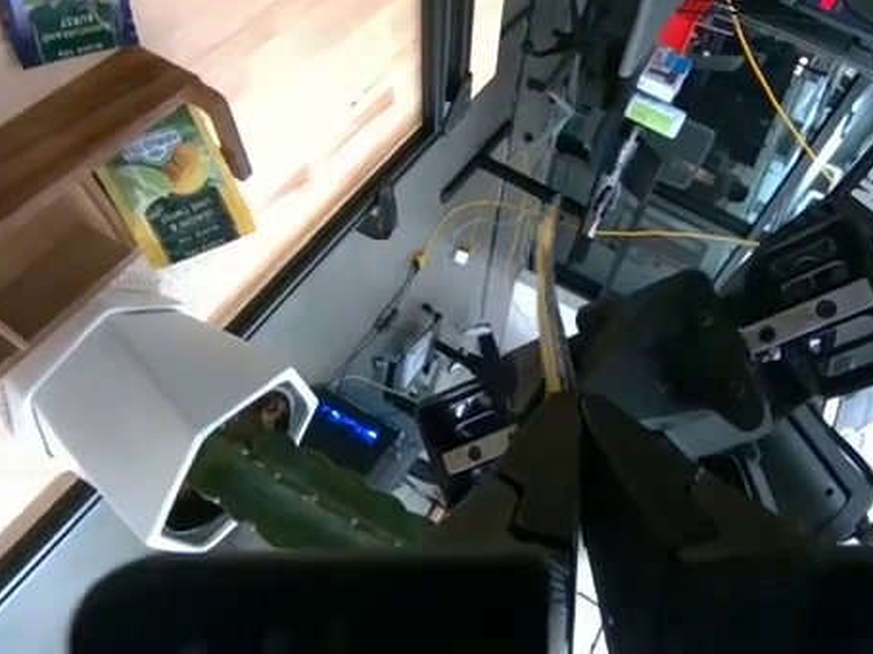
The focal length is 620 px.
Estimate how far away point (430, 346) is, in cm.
418.3
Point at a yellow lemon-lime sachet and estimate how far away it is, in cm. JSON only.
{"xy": [165, 181], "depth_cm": 36.4}
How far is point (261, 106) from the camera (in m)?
0.477
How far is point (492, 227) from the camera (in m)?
4.595
